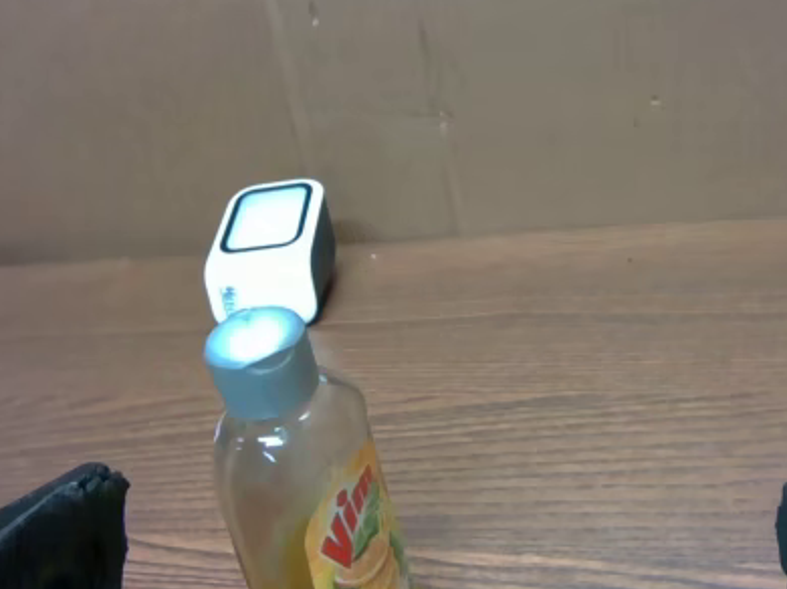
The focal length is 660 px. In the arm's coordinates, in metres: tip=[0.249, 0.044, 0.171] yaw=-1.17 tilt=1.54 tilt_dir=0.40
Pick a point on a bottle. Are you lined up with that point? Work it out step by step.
Bottle: pixel (307, 515)
Going straight down, the gripper lands: below the image
Gap right in the image: about -0.063 m
Gap up in the image: about 0.080 m
Image right, in the arm's axes = (cos(yaw), sin(yaw)) = (cos(-1.17), sin(-1.17)) = (0.390, -0.921)
Image up, in the arm's axes = (-sin(yaw), cos(yaw)) = (0.921, 0.390)
Move = gap right * image right + gap up * image up = -0.063 * (0.390, -0.921) + 0.080 * (0.921, 0.390) = (0.049, 0.089) m
Target = tip + move = (0.249, 0.044) + (0.049, 0.089) = (0.298, 0.133) m
Length of the move = sqrt(0.049^2 + 0.089^2) = 0.102 m
Lined up (within 0.02 m)? 0.102 >= 0.02, so no
